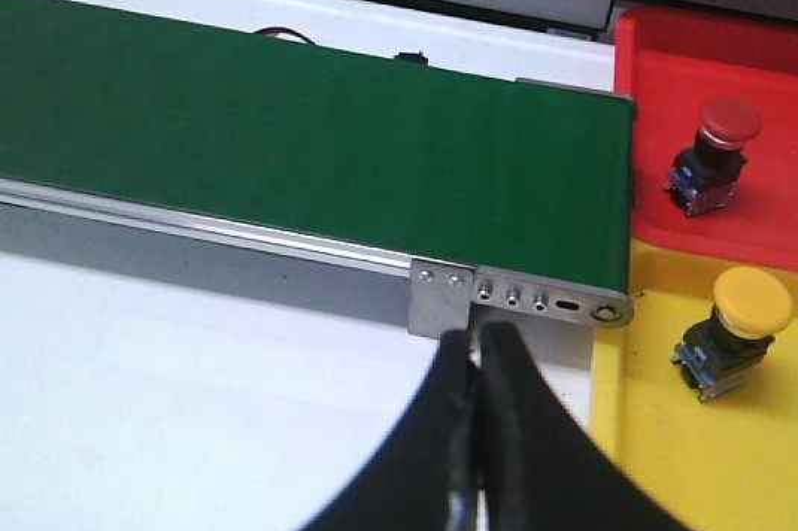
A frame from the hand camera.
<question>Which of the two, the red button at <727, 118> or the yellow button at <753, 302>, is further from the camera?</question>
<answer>The red button</answer>
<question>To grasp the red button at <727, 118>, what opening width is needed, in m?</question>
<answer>0.035 m</answer>
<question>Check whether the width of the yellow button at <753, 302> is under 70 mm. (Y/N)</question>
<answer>Y</answer>
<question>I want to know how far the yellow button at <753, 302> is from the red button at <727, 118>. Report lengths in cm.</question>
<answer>13.3 cm</answer>
